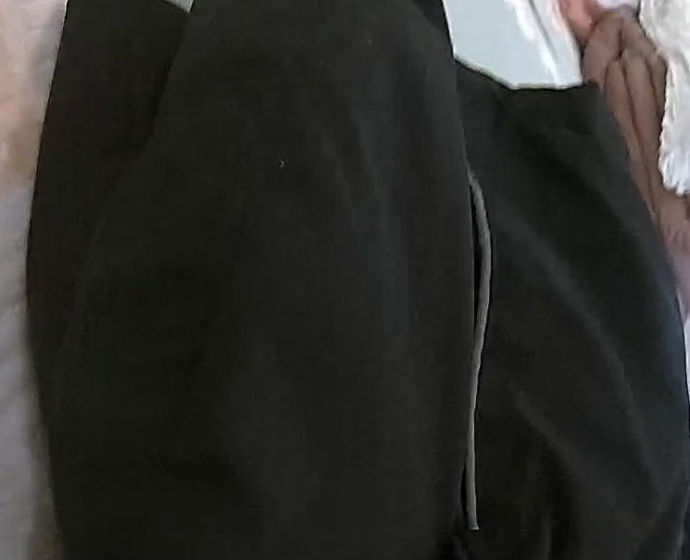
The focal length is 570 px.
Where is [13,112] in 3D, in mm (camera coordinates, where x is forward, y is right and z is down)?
(117, -77, -44)

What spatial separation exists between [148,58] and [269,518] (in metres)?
0.118

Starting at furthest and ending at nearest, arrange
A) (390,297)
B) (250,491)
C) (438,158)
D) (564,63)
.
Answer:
(564,63) > (438,158) > (390,297) > (250,491)

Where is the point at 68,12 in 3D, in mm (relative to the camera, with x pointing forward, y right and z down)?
(128, -70, -75)

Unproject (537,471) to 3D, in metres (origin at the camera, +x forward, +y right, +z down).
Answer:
(0.132, 0.049, 0.046)

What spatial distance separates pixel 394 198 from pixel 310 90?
0.026m

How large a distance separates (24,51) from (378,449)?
126 millimetres

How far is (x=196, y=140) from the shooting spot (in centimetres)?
9.6

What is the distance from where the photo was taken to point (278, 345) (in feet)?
0.275

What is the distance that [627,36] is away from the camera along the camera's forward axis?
0.991m

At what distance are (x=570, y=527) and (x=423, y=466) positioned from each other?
0.060 m

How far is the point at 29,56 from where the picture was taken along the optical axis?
4.79 inches

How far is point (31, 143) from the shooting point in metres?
0.120

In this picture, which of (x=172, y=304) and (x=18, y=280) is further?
(x=18, y=280)

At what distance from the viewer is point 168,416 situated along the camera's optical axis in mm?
79

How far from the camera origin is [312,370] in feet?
0.281

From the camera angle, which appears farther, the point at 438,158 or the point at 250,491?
the point at 438,158

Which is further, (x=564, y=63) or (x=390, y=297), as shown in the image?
(x=564, y=63)

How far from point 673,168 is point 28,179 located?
3.219 feet

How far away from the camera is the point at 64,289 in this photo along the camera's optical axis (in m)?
0.114

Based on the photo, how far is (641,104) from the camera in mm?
925

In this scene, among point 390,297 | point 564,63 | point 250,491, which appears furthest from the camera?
point 564,63

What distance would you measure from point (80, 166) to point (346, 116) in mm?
65
